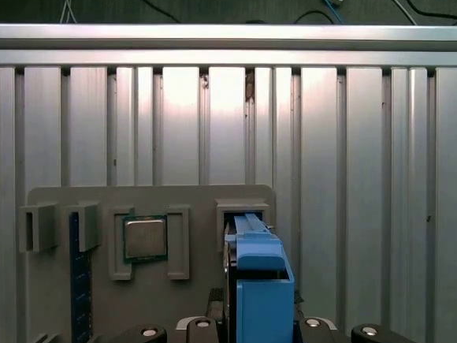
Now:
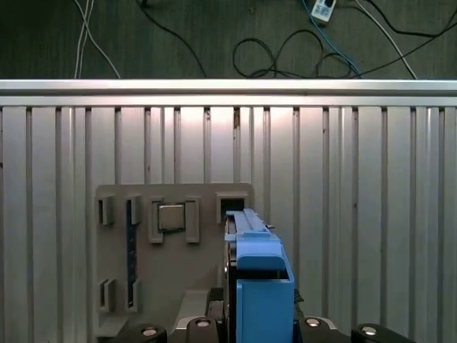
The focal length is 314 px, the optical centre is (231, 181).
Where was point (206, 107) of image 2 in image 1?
[202, 68]
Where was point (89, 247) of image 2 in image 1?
[20, 285]
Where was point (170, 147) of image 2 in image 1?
[147, 130]
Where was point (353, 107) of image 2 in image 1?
[428, 69]
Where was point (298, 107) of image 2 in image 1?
[344, 68]
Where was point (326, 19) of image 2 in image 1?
out of view
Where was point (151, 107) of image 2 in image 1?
[118, 67]
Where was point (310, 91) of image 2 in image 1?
[363, 43]
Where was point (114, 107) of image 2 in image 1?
[60, 67]
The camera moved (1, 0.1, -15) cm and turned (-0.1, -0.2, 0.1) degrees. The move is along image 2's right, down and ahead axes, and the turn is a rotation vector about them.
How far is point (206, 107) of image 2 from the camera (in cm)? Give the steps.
Same point in image 1: (202, 68)
Lens distortion: small
With the camera's turn undone = (202, 68) rotated by (0.1, 0.2, -0.1) degrees = (203, 67)
Disparity in y = 67 - 107 = -40 px
Pixels from centre = 67 - 181 = -114 px
Depth = (focal length * move down - pixels from centre * move ahead) / disparity = (314 * 0.1 - (-114) * (-15)) / (-40) = (31.4 - 1710) / (-40) = -1678.6 / (-40) = 42.0 cm
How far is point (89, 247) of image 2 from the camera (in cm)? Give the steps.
Same point in image 1: (20, 285)
Lens distortion: small
With the camera's turn undone = (20, 285) rotated by (0.1, 0.2, -0.1) degrees = (22, 285)
Disparity in x = 22 - 89 = -67 px
Pixels from centre = 22 - 231 = -209 px
Depth = (focal length * move right - pixels from centre * move ahead) / disparity = (314 * 1 - (-209) * (-15)) / (-67) = (314 - 3135) / (-67) = -2821 / (-67) = 42.1 cm
